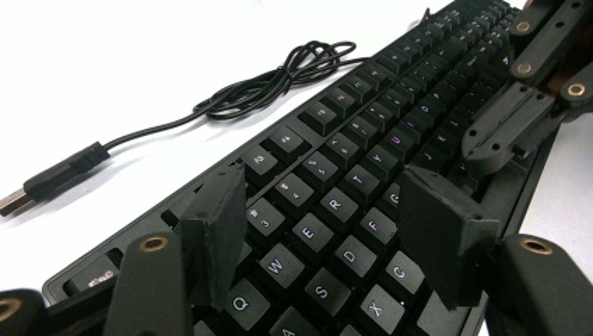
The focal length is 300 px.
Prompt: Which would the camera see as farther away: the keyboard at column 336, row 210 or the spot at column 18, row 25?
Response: spot at column 18, row 25

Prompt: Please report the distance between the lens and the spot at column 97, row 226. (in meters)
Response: 0.136

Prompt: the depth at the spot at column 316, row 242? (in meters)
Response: 0.124

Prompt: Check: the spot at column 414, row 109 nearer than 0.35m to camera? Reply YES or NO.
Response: YES

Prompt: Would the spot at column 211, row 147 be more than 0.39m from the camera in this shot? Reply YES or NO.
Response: NO

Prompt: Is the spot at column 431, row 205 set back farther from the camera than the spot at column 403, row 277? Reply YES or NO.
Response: NO

